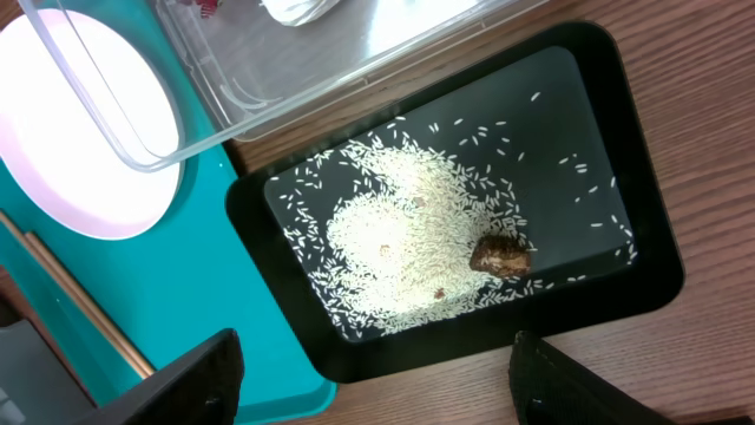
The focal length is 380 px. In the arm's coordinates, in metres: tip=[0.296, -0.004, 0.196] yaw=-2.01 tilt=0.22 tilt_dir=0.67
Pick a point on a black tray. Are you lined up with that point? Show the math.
Black tray: pixel (622, 291)
Going straight down, the gripper lands at: (428, 170)
Gap right in the image: about 0.142 m
Gap up in the image: about -0.078 m
Image right, in the arm's axes = (cos(yaw), sin(yaw)) = (cos(-2.01), sin(-2.01)) = (-0.425, -0.905)
Image up, in the arm's axes = (-sin(yaw), cos(yaw)) = (0.905, -0.425)
Move = gap right * image right + gap up * image up = 0.142 * (-0.425, -0.905) + (-0.078) * (0.905, -0.425) = (-0.131, -0.095) m
Target = tip + move = (0.296, -0.004) + (-0.131, -0.095) = (0.165, -0.099) m
Distance to move = sqrt((-0.131)^2 + (-0.095)^2) = 0.162 m
Lined up (within 0.02 m)? 0.162 >= 0.02, so no
